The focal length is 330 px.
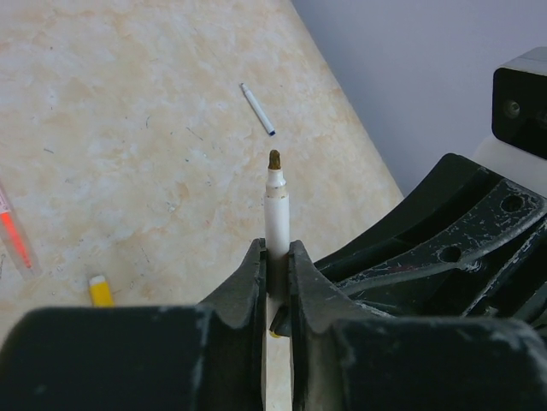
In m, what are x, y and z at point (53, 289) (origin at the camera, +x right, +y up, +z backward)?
(-0.179, -0.066, -0.262)

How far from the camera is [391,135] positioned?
0.686 metres

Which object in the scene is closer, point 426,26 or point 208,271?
point 208,271

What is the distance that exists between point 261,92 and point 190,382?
506 mm

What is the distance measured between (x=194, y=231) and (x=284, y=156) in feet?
0.626

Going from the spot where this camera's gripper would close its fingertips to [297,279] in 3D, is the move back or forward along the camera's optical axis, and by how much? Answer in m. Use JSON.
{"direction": "back", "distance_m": 0.052}

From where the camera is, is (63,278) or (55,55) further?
(55,55)

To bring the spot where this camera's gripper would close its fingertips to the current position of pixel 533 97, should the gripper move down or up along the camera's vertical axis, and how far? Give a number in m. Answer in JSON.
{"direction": "up", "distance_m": 0.068}

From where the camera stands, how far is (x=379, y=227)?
0.166 m

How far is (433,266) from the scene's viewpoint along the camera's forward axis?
0.455 feet

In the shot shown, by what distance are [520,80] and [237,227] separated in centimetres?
30.2

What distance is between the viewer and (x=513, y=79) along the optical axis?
0.500ft

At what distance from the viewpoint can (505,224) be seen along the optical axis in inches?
5.34

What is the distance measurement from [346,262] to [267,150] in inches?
13.11

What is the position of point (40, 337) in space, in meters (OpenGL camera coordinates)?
(-0.024, -0.013, -0.033)

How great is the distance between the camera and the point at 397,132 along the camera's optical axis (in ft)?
2.221

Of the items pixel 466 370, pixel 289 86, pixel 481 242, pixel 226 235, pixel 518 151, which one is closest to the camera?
pixel 466 370

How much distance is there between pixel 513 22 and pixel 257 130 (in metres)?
0.427

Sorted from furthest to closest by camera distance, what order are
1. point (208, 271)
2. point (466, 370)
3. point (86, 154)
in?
1. point (208, 271)
2. point (86, 154)
3. point (466, 370)

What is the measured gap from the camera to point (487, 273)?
14.4 centimetres

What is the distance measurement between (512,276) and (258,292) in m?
0.126

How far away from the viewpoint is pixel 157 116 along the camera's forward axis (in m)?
0.374

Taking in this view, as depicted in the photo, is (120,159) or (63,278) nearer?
(63,278)

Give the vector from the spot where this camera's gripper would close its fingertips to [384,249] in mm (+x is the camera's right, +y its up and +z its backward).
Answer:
(50, -2, -10)

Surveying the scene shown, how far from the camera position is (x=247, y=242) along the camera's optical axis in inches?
15.61

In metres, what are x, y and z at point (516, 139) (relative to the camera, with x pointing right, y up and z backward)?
(0.122, 0.034, -0.168)

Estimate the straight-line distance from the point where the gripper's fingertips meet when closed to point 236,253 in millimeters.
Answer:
240
